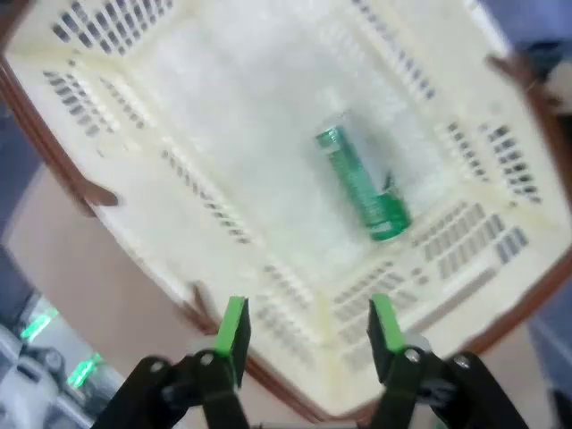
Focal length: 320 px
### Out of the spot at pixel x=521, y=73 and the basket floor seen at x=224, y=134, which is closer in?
For the spot at pixel x=521, y=73 versus the basket floor seen at x=224, y=134, closer to the camera is the spot at pixel x=521, y=73.

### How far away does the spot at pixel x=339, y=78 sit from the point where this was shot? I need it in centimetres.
The spot at pixel x=339, y=78 lies at roughly 32.1 cm from the camera.

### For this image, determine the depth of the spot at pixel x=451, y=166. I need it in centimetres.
In this image, the depth of the spot at pixel x=451, y=166 is roughly 34.1 cm.

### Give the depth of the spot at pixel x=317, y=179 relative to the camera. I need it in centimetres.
The depth of the spot at pixel x=317, y=179 is 35.5 cm.

